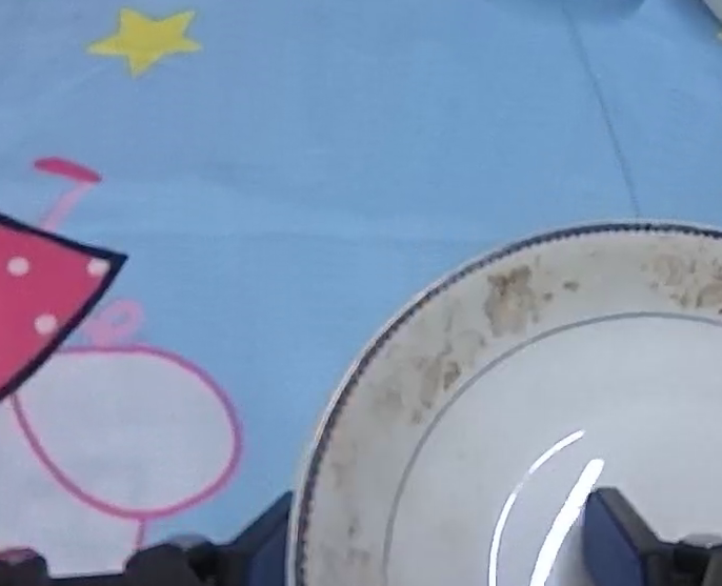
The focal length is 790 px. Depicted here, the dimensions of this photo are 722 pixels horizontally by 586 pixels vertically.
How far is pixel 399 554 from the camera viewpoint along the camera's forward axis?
146 millimetres

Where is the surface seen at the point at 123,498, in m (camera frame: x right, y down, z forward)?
(-0.061, 0.051, 0.189)

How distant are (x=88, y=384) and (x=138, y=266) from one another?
44 mm

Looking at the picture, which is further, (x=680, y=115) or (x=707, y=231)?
(x=680, y=115)

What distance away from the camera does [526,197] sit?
26.7cm

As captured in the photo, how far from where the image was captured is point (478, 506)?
158mm

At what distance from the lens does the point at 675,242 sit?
0.177 m

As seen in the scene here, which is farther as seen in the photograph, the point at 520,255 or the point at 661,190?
the point at 661,190

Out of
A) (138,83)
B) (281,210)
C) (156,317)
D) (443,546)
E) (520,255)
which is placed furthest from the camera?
(138,83)

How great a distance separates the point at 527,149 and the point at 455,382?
0.146 metres

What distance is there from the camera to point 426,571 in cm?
14.7

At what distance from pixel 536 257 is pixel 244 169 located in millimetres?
127

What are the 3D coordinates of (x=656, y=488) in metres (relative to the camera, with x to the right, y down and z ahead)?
(0.065, 0.044, 0.162)

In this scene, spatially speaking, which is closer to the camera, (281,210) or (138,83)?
(281,210)

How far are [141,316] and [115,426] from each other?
0.037 meters

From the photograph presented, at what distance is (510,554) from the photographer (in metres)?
0.156

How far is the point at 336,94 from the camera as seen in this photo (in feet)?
0.974

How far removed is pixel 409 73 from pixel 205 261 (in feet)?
0.408

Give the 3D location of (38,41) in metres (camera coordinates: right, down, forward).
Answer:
(-0.143, -0.108, 0.310)

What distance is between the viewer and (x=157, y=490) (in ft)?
0.626

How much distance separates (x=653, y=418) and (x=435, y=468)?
2.13 inches

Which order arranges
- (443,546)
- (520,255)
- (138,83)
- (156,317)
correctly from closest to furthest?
(443,546) → (520,255) → (156,317) → (138,83)

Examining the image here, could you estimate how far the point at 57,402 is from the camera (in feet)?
0.670
